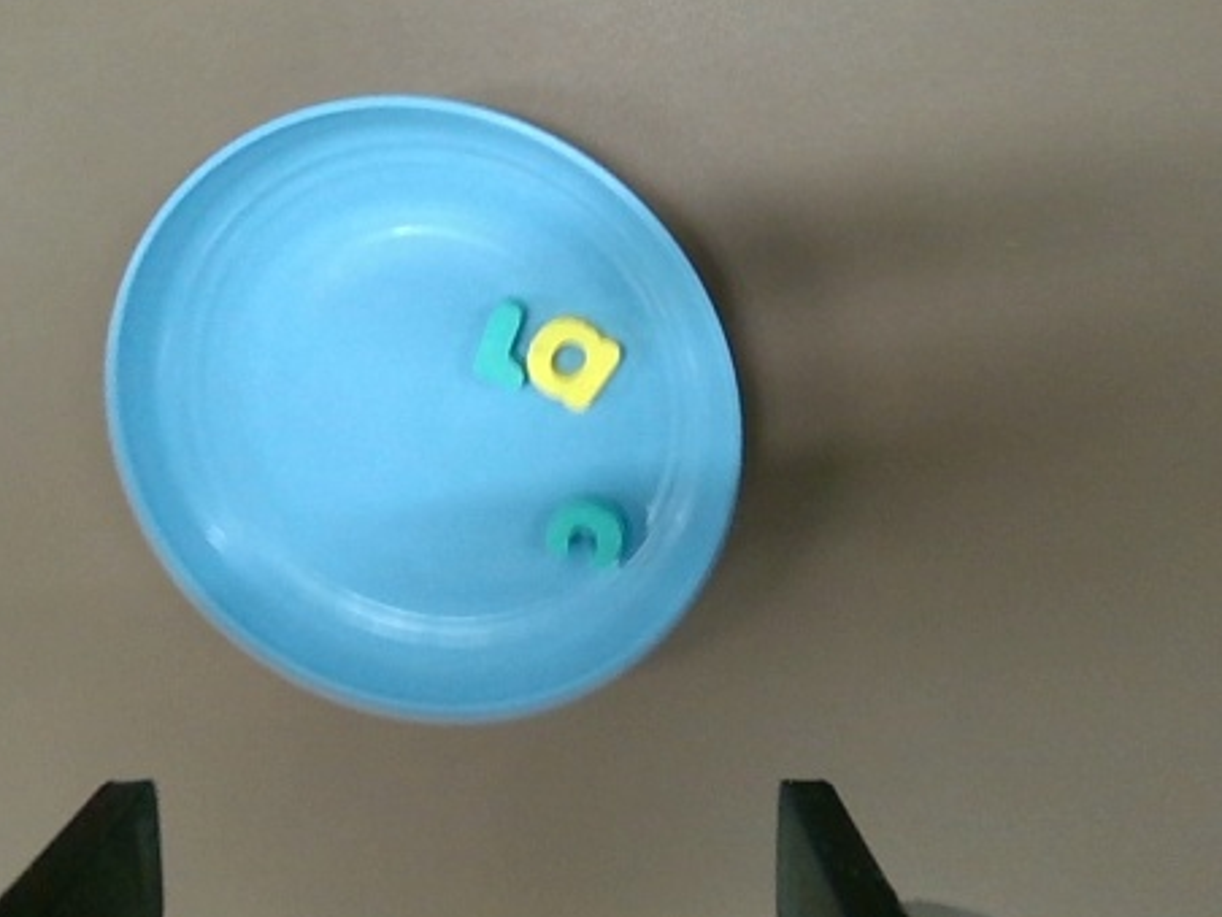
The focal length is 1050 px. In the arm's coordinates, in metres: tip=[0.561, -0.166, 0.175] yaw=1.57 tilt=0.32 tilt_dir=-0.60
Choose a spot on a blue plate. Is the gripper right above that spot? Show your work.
Blue plate: pixel (287, 450)
Spot straight below the gripper: (605, 421)
Gap right in the image ≈ -0.104 m
Gap up in the image ≈ -0.015 m
Image right, in the arm's axes = (cos(yaw), sin(yaw)) = (cos(1.57), sin(1.57)) = (0.001, 1.000)
Image up, in the arm's axes = (-sin(yaw), cos(yaw)) = (-1.000, 0.001)
Move = gap right * image right + gap up * image up = -0.104 * (0.001, 1.000) + (-0.015) * (-1.000, 0.001) = (0.015, -0.104) m
Target = tip + move = (0.561, -0.166) + (0.015, -0.104) = (0.576, -0.270) m
Distance to move = sqrt(0.015^2 + (-0.104)^2) = 0.105 m
Lined up (within 0.02 m)? 0.105 >= 0.02, so no
